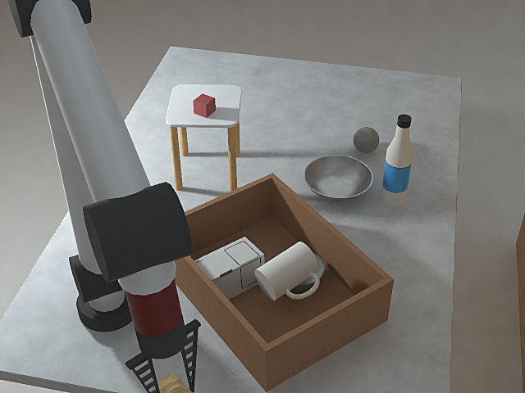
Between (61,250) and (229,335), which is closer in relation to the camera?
(229,335)

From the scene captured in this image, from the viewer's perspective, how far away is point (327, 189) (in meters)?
1.858

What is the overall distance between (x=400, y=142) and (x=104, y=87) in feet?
2.898

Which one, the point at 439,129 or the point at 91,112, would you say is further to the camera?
the point at 439,129

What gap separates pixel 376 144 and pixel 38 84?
77.65 inches

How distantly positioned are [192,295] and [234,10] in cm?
263.5

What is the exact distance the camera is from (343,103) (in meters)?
2.149

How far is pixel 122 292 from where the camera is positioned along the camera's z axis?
60.34 inches

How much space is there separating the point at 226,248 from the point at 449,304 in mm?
473

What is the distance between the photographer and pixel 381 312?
1516mm

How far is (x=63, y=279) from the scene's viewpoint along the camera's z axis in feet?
5.378

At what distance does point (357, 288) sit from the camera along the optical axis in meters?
1.579

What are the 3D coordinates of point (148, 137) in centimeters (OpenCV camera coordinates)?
(-30.0, -15.5, 202.8)

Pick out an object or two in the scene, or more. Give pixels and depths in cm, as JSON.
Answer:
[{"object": "mug", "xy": [289, 273], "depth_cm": 151.5}, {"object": "box", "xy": [233, 267], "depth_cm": 155.2}]

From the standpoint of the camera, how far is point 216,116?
174.8cm

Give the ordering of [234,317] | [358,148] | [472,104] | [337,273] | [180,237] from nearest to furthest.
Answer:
[180,237]
[234,317]
[337,273]
[358,148]
[472,104]

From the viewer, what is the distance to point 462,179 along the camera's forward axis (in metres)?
2.880

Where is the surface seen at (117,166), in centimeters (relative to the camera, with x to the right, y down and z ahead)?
(-17.3, -3.6, 91.6)
